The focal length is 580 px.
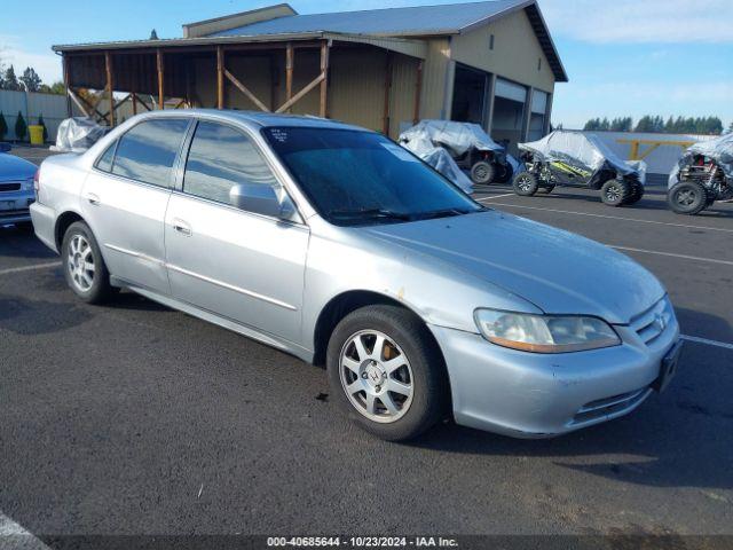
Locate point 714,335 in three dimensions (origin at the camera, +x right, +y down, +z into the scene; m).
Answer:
(2.83, 0.49, 4.73)

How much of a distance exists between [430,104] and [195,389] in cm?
2048

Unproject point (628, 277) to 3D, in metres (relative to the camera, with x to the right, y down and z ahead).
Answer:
(1.41, 0.02, 3.13)

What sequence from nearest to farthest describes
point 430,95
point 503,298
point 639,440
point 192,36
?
point 503,298 → point 639,440 → point 430,95 → point 192,36

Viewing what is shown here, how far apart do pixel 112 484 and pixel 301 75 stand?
26.7 m

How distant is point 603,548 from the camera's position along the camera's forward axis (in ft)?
7.41

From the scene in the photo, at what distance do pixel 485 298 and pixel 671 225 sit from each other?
10.6 metres

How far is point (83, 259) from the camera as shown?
4.64 meters

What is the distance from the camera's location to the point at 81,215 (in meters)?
4.52

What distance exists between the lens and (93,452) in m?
2.72

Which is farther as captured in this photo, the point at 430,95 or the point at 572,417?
the point at 430,95

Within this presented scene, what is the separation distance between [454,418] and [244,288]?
142 cm

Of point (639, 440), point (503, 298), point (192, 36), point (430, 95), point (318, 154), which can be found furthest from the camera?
point (192, 36)

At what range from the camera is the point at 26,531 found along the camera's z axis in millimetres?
2180

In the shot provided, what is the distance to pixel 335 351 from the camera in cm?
305

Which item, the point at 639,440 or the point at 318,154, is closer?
the point at 639,440

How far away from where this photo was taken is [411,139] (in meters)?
18.3

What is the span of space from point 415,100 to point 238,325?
20.5m

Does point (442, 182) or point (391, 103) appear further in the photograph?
point (391, 103)

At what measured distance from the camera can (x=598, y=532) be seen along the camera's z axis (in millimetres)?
2354

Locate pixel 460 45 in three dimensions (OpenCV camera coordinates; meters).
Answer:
(3.58, -8.70, 22.02)

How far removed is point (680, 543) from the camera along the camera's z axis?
2297 millimetres

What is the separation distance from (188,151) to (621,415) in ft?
9.99
